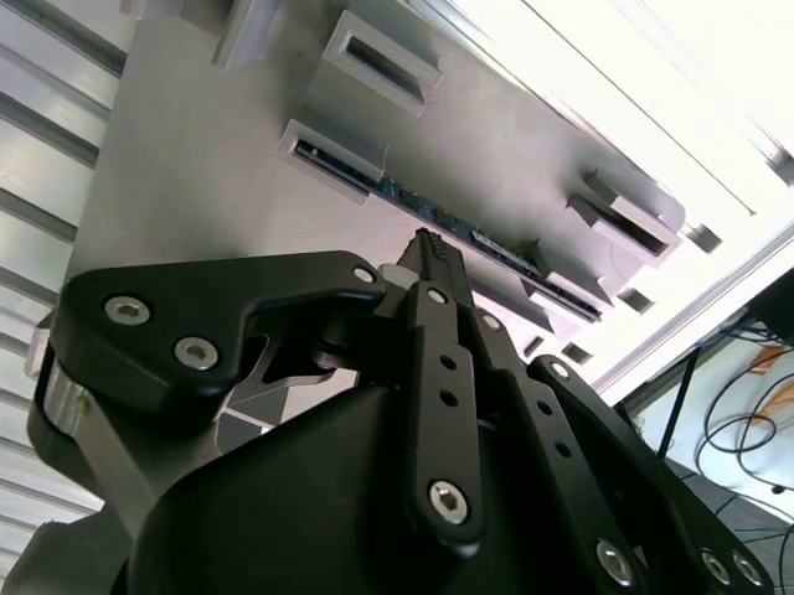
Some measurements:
What length does the grey holder block at pixel (360, 50) have? [millimeters]
About 34 millimetres
How wide is the grey holder block at pixel (360, 50) where the fingers would close on it? [millimeters]
About 15 millimetres
